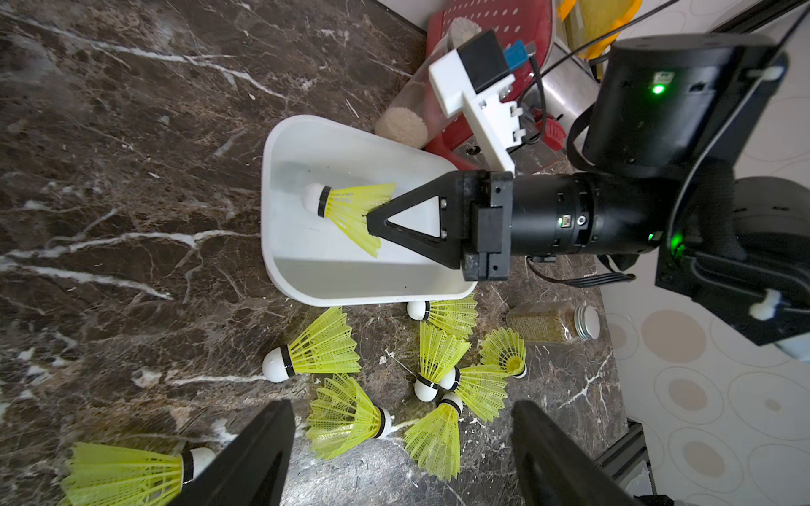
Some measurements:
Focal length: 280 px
Left or right: which way must the jaws travel to line up with the outlying shuttlecock near (x=347, y=204)?
left
